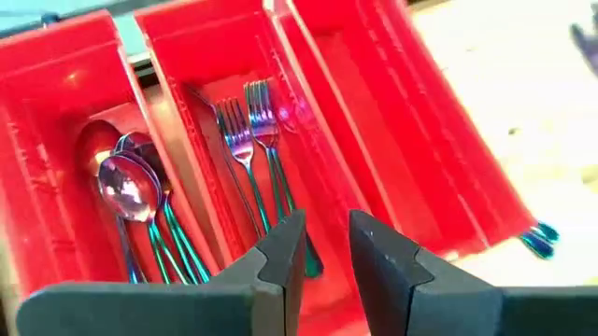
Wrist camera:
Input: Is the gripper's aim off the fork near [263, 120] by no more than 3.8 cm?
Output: nope
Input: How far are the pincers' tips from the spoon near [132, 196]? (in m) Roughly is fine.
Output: The gap between the jaw tips and the spoon near [132, 196] is about 0.23 m.
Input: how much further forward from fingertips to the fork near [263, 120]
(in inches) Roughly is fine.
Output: The fork near [263, 120] lies ahead of the gripper tips, along the gripper axis, by 9 in.
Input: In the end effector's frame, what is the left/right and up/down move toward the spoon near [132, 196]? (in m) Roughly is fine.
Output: Aligning the claw with the spoon near [132, 196] in the gripper's own frame takes 0.16 m left and 0.06 m down.
